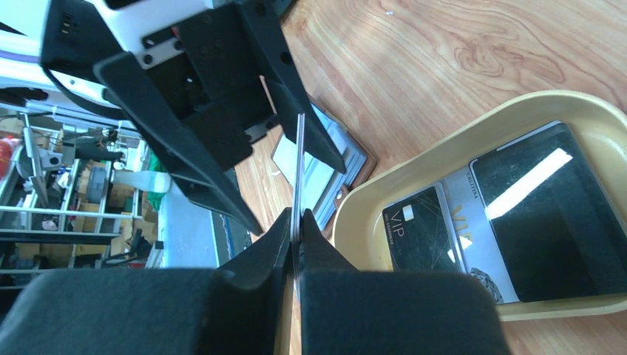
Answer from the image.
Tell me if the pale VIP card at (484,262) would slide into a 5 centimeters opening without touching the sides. yes
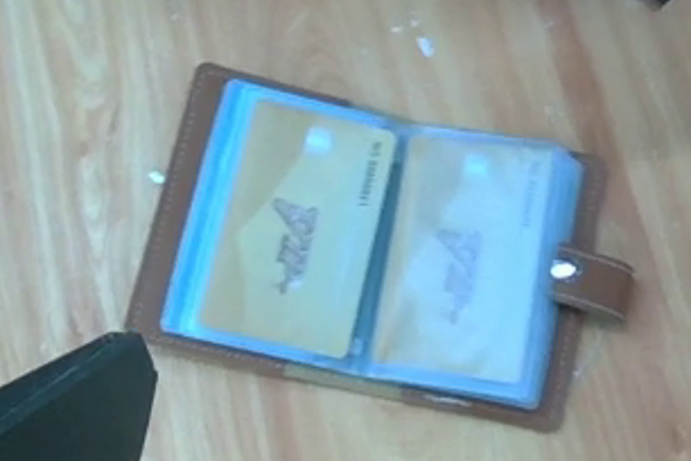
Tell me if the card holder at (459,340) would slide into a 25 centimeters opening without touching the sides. yes
